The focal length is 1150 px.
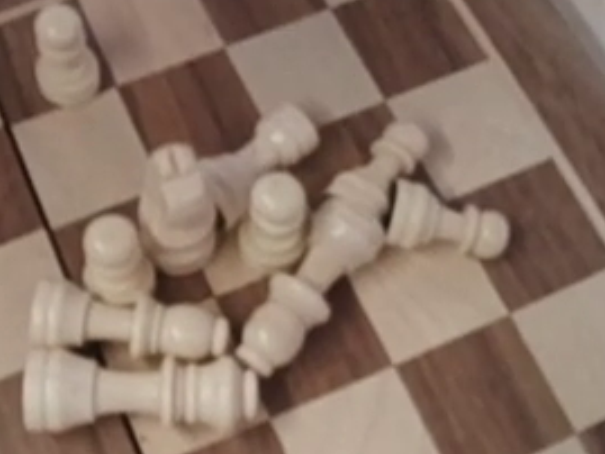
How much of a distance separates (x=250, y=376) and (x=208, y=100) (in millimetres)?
76

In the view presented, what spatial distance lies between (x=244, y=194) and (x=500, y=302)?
0.063m

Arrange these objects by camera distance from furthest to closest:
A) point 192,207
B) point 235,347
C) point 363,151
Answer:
point 363,151
point 235,347
point 192,207

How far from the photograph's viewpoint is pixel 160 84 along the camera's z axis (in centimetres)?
28.2

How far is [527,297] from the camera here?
264 mm

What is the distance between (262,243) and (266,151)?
0.89 inches

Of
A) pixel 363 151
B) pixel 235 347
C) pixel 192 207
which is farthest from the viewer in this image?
pixel 363 151

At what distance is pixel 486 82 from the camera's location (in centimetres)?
28.7

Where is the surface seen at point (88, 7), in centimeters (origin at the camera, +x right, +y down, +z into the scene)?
(-5.5, -5.7, 29.0)

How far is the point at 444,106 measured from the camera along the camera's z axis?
11.17 inches

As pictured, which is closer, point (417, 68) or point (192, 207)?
point (192, 207)

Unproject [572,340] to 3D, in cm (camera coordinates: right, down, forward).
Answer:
(6.1, 2.6, 26.0)

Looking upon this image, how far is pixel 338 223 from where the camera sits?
251 mm

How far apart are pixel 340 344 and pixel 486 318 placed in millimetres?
34

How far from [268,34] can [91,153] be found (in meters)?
0.056

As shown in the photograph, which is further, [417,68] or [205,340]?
[417,68]

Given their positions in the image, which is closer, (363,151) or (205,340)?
(205,340)

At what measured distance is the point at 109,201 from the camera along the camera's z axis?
0.267 meters

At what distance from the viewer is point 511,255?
26.8cm

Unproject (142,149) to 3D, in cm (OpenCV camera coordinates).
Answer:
(-3.8, -1.9, 27.4)

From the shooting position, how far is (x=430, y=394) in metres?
0.252

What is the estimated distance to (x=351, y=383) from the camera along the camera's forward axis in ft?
0.827

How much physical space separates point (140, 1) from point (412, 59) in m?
0.072
